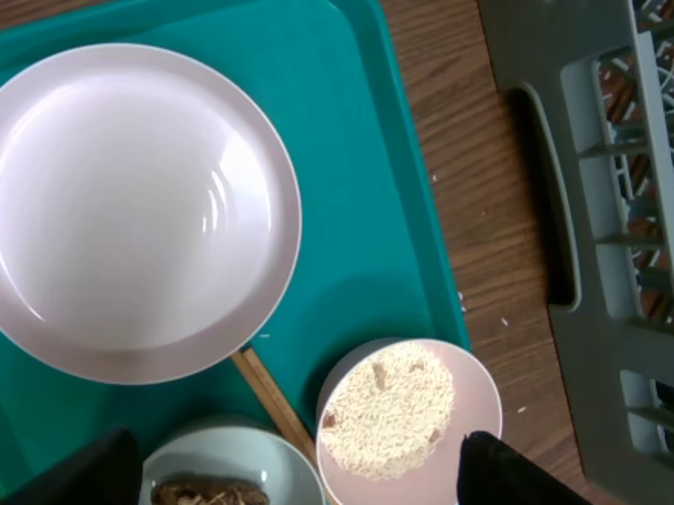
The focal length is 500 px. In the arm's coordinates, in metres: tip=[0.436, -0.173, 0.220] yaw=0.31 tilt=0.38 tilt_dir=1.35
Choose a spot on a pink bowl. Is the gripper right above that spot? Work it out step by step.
Pink bowl: pixel (401, 502)
Spot straight below the gripper: (229, 285)
Offset right in the picture ≈ 0.107 m
Offset up in the picture ≈ -0.140 m
Picture right, in the arm's axes = (cos(yaw), sin(yaw)) = (cos(0.31), sin(0.31)) = (0.952, 0.305)
Picture up, in the arm's axes = (-sin(yaw), cos(yaw)) = (-0.305, 0.952)
Move = offset right · picture right + offset up · picture up = 0.107 · (0.952, 0.305) + (-0.140) · (-0.305, 0.952) = (0.145, -0.101) m
Goal = tip + move = (0.436, -0.173) + (0.145, -0.101) = (0.581, -0.274) m
Length of the move = √(0.145² + (-0.101)²) = 0.177 m
Lined up (within 0.02 m)? 0.177 ≥ 0.02, so no
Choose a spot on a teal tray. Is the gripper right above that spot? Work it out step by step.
Teal tray: pixel (303, 49)
Spot straight below the gripper: (229, 285)
Offset right in the picture ≈ 0.045 m
Offset up in the picture ≈ 0.142 m
Picture right, in the arm's axes = (cos(yaw), sin(yaw)) = (cos(0.31), sin(0.31)) = (0.952, 0.305)
Picture up, in the arm's axes = (-sin(yaw), cos(yaw)) = (-0.305, 0.952)
Move = offset right · picture right + offset up · picture up = 0.045 · (0.952, 0.305) + 0.142 · (-0.305, 0.952) = (0.000, 0.149) m
Goal = tip + move = (0.436, -0.173) + (0.000, 0.149) = (0.436, -0.024) m
Length of the move = √(0.000² + 0.149²) = 0.149 m
Lined up (within 0.02 m)? 0.149 ≥ 0.02, so no
